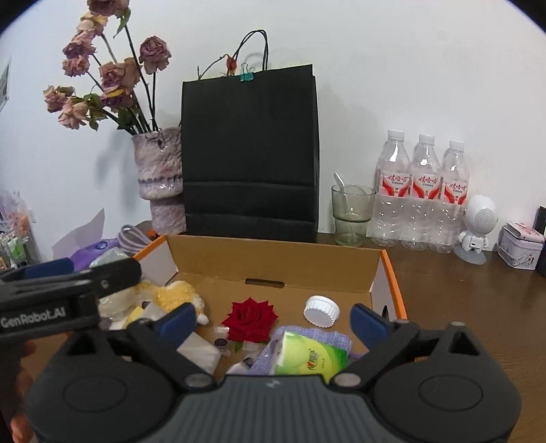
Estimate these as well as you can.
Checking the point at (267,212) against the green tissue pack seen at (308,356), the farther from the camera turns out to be the point at (267,212).
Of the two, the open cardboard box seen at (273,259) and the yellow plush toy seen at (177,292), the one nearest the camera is the yellow plush toy.
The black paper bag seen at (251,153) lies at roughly 16.2 inches from the camera.
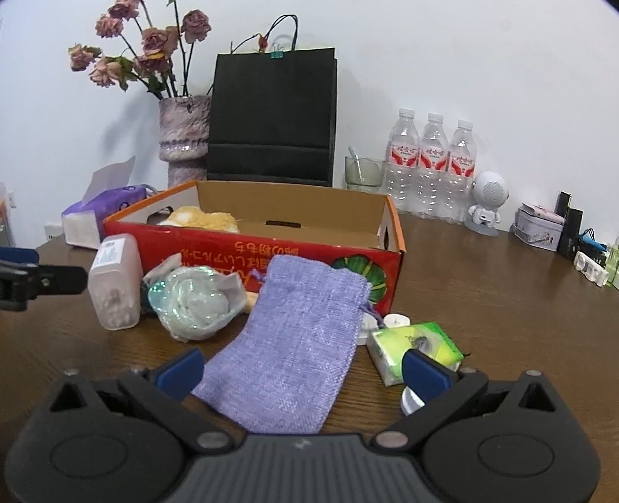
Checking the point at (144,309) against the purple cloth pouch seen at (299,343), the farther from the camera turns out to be the point at (144,309).
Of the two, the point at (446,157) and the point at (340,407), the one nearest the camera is the point at (340,407).
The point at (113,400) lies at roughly 2.7 inches from the camera.
